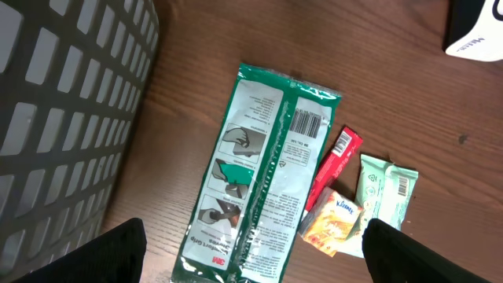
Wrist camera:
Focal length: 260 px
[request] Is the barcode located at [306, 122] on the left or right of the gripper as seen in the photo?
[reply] right
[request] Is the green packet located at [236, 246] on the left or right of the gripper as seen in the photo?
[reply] left
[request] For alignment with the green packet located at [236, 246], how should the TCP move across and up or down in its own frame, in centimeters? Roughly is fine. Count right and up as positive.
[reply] [-2, -19]
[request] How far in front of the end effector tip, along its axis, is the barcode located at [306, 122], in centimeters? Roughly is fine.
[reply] 24
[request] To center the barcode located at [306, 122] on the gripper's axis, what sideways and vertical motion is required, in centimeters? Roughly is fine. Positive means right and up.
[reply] [7, -5]
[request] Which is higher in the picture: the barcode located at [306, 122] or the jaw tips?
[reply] the barcode located at [306, 122]
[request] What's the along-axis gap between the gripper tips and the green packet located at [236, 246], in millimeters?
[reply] 158
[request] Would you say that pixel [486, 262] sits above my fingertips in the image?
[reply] no
